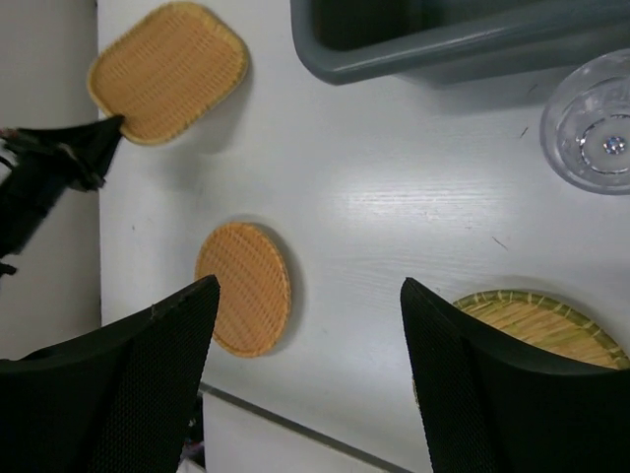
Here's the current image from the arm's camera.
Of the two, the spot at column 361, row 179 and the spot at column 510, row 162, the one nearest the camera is the spot at column 510, row 162.
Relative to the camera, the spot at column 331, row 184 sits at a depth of 441 millimetres.
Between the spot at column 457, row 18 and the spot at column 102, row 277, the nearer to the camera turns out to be the spot at column 457, row 18.
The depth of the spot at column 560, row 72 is 309 millimetres.
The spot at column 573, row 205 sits 309 millimetres from the camera.
